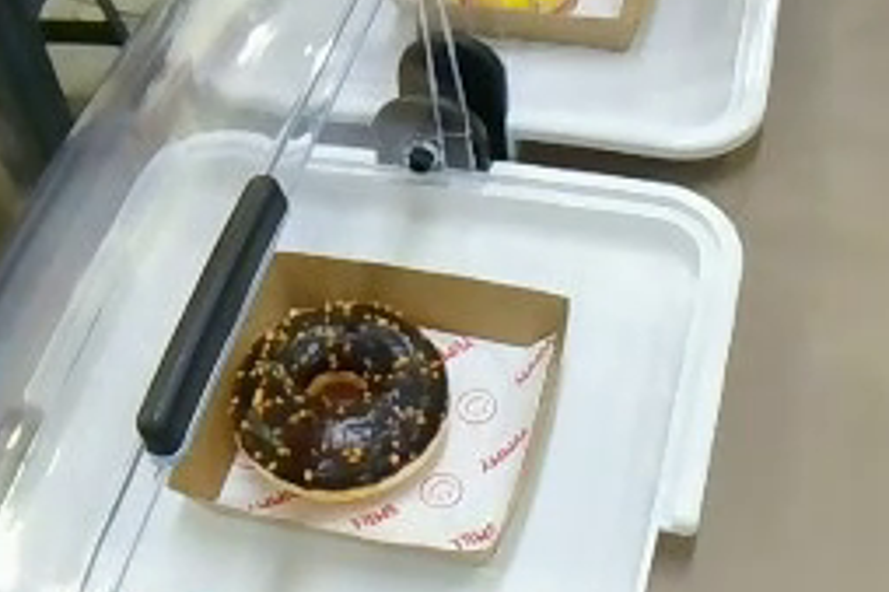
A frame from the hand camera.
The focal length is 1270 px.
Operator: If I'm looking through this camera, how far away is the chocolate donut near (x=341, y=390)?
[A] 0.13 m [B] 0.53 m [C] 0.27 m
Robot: [B]
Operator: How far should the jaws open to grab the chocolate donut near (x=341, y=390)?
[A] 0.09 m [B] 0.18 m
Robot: [A]
